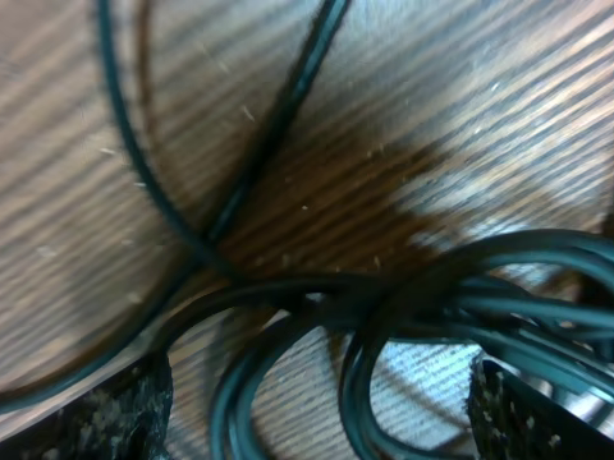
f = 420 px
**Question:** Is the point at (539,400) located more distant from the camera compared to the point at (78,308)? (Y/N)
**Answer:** N

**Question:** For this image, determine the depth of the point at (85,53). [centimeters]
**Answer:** 8.6

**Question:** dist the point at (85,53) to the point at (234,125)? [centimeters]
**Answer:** 3.3

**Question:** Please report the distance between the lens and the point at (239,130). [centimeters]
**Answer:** 9.0

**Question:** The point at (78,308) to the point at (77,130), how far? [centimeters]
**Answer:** 4.4

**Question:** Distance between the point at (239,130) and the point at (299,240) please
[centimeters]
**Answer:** 2.8

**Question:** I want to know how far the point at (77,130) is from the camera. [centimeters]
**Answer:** 9.2

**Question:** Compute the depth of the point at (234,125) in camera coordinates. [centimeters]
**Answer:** 9.0

